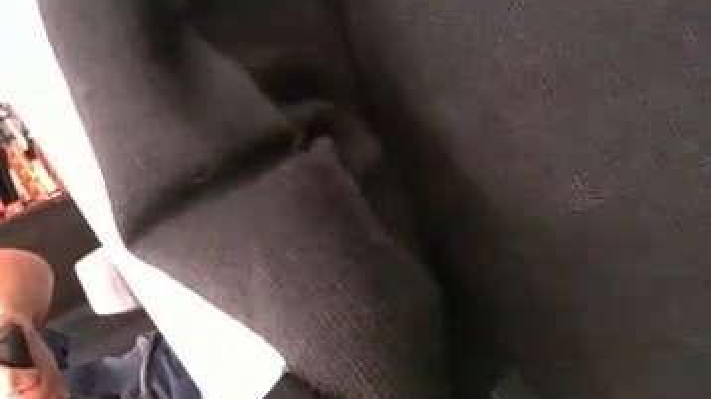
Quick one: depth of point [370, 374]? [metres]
0.075 m
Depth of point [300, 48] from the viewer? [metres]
0.125 m
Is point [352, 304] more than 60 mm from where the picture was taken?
yes
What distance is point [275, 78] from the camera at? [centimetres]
12.3 cm
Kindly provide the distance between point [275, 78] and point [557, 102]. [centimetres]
5.3 cm
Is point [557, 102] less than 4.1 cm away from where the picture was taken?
no
